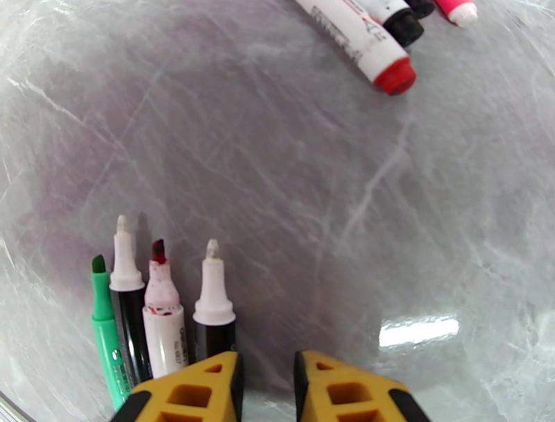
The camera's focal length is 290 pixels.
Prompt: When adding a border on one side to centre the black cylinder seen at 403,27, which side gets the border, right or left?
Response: right

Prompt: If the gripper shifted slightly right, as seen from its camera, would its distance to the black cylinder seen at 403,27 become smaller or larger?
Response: smaller

